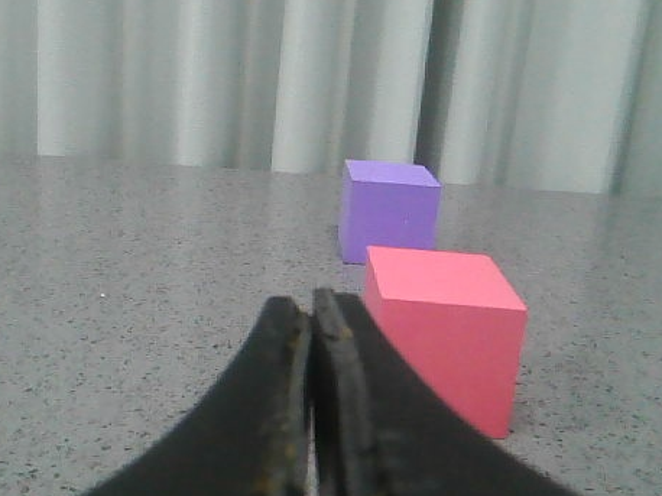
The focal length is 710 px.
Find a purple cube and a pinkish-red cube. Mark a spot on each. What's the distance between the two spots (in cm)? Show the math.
Purple cube: pixel (388, 211), depth ≈ 47.8 cm
Pinkish-red cube: pixel (451, 331), depth ≈ 29.1 cm
Offset in the image plane ≈ 4.1 cm
Depth offset = 47.8 - 29.1 = 18.7 cm
Straight-line distance = √(offset in the image plane² + depth offset²) = √(4.1² + 18.7²) = 19.1 cm
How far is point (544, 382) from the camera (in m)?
0.354
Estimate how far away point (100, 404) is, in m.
0.304
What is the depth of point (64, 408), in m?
0.299
